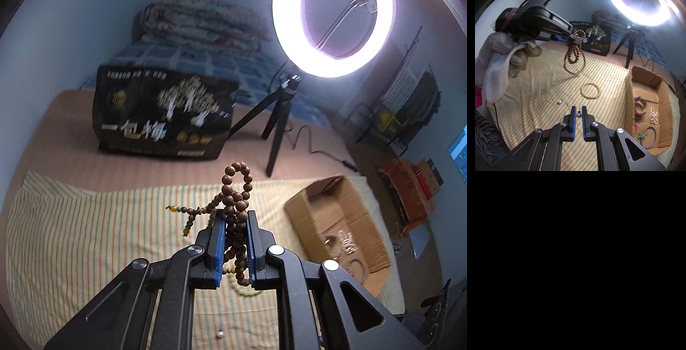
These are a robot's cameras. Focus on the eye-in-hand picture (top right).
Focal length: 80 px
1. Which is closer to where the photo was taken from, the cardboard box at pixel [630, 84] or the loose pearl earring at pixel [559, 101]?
cardboard box
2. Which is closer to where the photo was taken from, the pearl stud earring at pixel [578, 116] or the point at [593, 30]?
pearl stud earring at pixel [578, 116]
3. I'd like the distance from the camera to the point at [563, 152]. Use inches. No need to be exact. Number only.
6
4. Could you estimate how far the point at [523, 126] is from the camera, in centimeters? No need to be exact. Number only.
17
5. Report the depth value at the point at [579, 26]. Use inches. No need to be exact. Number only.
13
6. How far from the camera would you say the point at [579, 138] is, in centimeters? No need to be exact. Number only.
16
